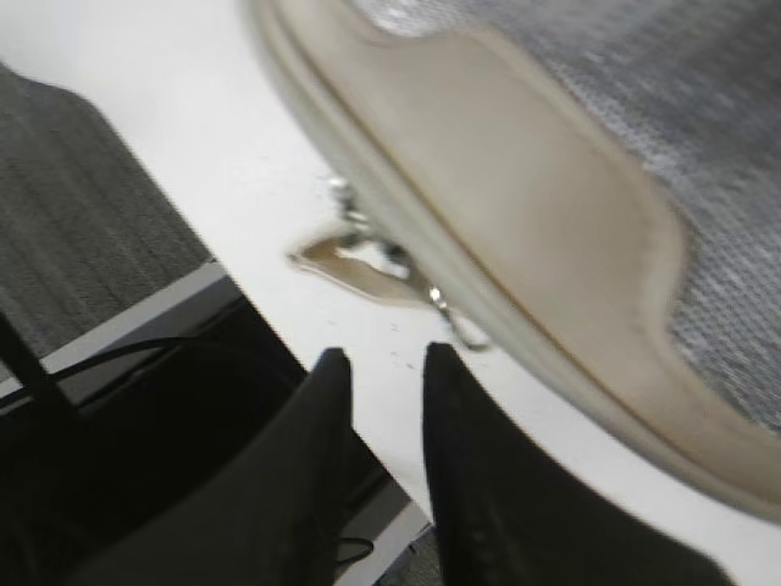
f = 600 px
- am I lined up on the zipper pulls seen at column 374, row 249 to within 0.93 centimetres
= no
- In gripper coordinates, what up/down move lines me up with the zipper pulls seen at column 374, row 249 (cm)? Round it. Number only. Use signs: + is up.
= -2
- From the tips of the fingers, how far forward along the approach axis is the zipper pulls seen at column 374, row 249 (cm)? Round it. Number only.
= 13
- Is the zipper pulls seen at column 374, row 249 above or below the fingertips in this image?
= above
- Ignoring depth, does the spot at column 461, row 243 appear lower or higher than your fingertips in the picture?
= higher
